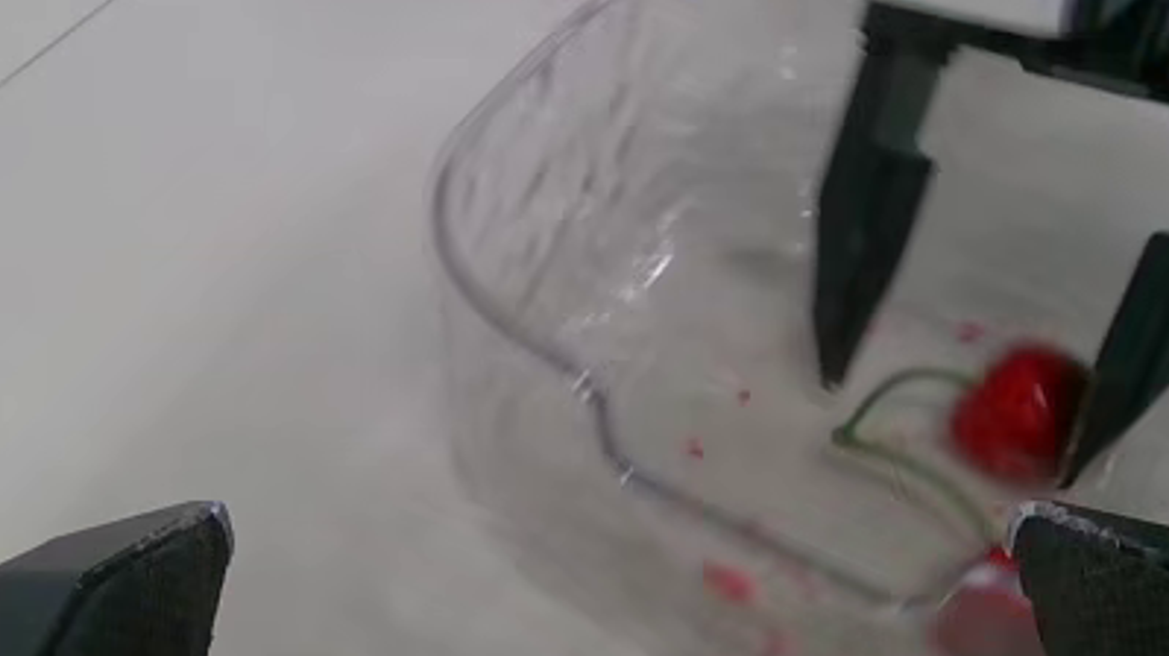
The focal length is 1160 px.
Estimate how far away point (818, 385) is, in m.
0.253
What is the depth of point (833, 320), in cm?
23.5
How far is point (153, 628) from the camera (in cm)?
8.2
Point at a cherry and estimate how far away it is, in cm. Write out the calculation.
Position in the image: (1015, 423)
Opposite edges: (993, 477), (1038, 347)
Apparent size = √((1038 - 993)² + (477 - 347)²) = 138 px
Actual size ≈ 2.7 cm
Depth = focal length × actual size / apparent size = 1160 × 2.7 / 138 = 22.7 cm
